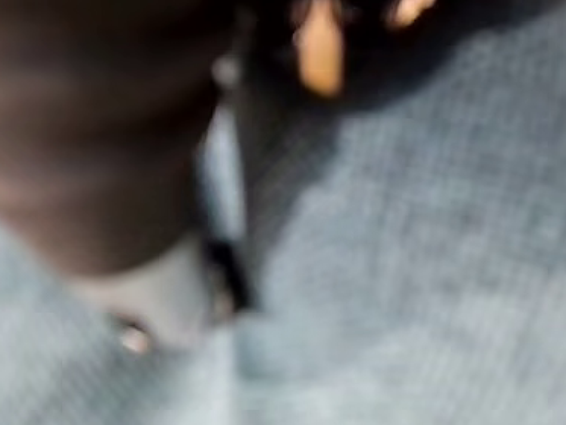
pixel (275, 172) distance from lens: 0.094 metres.
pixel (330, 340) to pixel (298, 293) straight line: 0.012 metres.
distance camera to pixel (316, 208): 0.091 metres.
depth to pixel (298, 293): 0.098 metres.
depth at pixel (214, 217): 0.100 metres.
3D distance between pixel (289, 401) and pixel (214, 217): 0.043 metres.
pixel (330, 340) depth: 0.098 metres.
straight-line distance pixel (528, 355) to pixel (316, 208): 0.048 metres.
